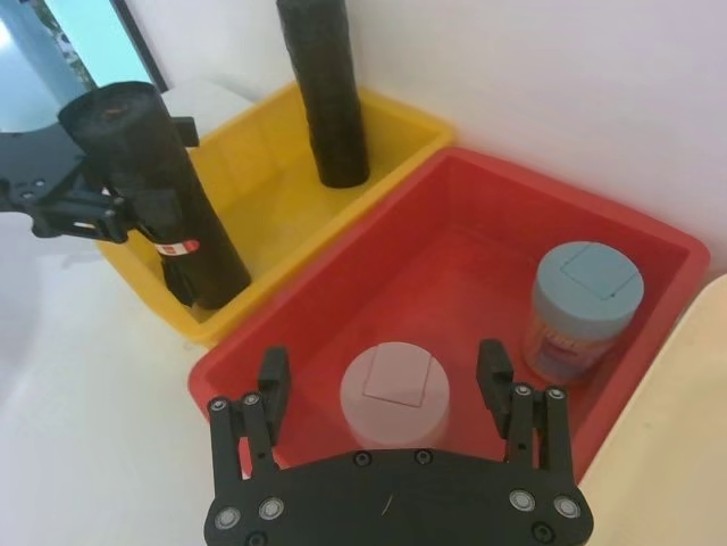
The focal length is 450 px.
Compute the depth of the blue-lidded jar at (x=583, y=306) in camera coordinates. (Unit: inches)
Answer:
8.3 inches
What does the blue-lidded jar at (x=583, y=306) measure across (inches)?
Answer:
1.8 inches
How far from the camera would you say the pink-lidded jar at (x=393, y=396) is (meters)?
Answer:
0.197 meters
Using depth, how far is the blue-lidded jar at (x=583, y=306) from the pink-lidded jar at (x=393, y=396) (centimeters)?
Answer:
10.0 centimeters
